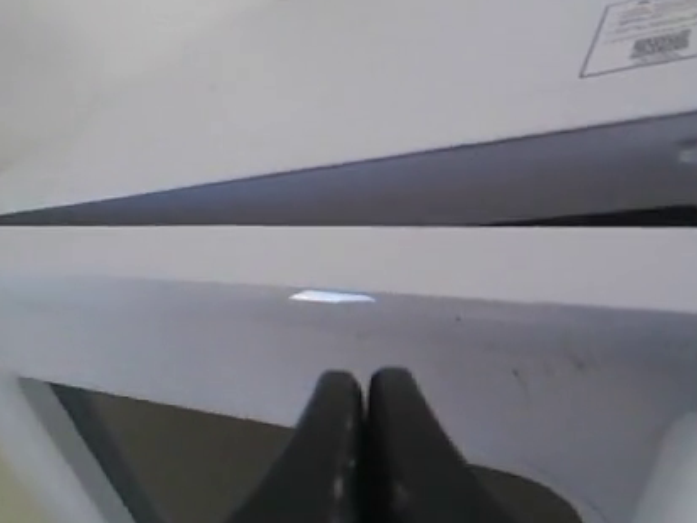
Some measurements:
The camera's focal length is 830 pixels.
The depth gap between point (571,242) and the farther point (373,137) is 4 in.
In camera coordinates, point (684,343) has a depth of 6 in.
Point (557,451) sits 7 in from the camera.
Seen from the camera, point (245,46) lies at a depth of 19 in.
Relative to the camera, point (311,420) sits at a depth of 4 in.
